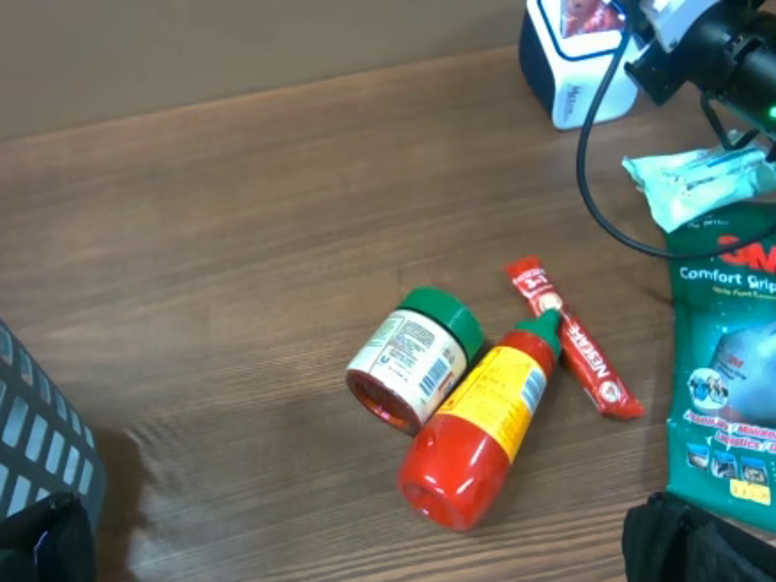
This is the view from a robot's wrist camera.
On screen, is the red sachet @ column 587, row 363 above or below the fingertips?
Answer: above
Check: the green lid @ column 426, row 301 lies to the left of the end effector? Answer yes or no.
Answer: no
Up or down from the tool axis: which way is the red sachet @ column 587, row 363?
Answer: down
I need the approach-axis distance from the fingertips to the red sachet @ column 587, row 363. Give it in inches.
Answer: 11.5 inches
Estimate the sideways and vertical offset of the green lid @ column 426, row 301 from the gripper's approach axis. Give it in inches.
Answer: right: 1.6 inches, then down: 3.6 inches
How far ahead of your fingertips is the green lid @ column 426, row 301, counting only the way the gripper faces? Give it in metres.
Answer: 0.290 metres
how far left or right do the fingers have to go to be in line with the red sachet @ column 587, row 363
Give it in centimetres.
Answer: right: 16.2 centimetres
